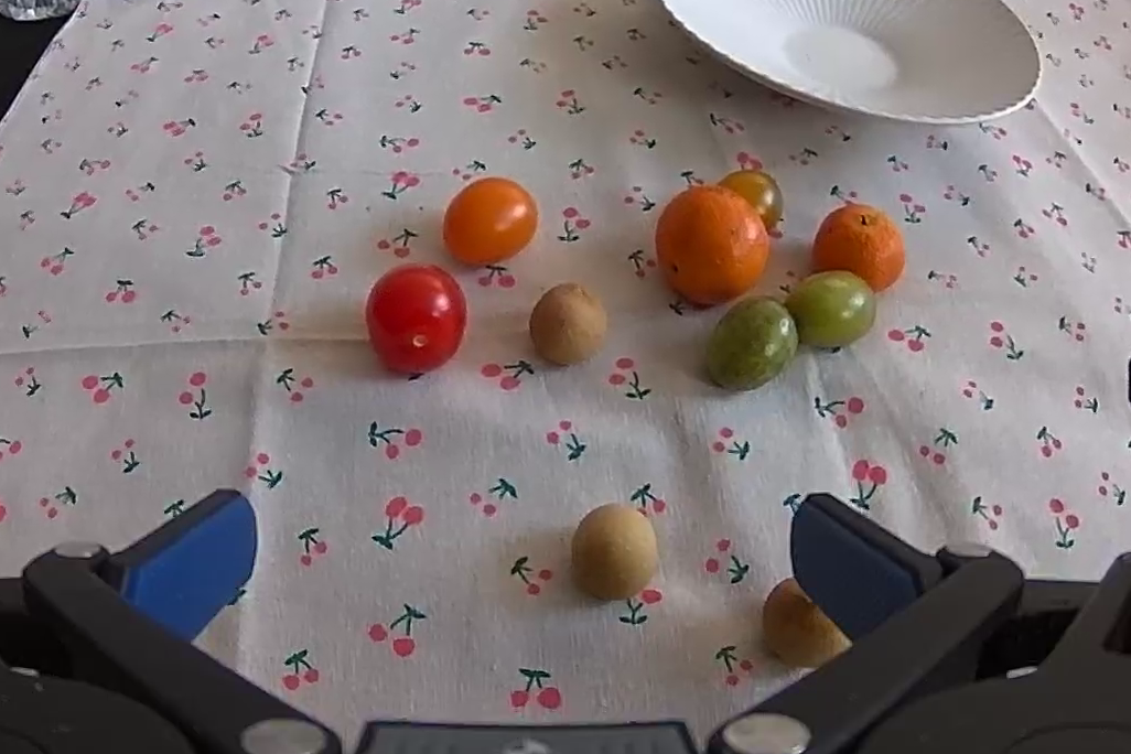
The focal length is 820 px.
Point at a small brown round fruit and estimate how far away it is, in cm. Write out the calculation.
Pixel: (568, 323)
Endpoints: (538, 354), (595, 297)
Size in the image = sqrt((595 - 538)^2 + (354 - 297)^2) = 81 px
Physical size: about 2.8 cm
Depth = focal length * physical size / size in the image = 820 * 2.8 / 81 = 28.3 cm
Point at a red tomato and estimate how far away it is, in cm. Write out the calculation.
Pixel: (415, 313)
Endpoints: (416, 265), (416, 374)
Size in the image = 374 - 265 = 109 px
Physical size: about 3.7 cm
Depth = focal length * physical size / size in the image = 820 * 3.7 / 109 = 27.8 cm
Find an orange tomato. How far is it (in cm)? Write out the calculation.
Pixel: (488, 224)
Endpoints: (443, 221), (537, 221)
Size in the image = 537 - 443 = 94 px
Physical size: about 3.6 cm
Depth = focal length * physical size / size in the image = 820 * 3.6 / 94 = 31.4 cm
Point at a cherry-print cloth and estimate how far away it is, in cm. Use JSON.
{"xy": [127, 327], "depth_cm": 29.9}
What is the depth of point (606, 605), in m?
0.231
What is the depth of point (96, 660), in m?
0.071
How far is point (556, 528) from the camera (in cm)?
24.9
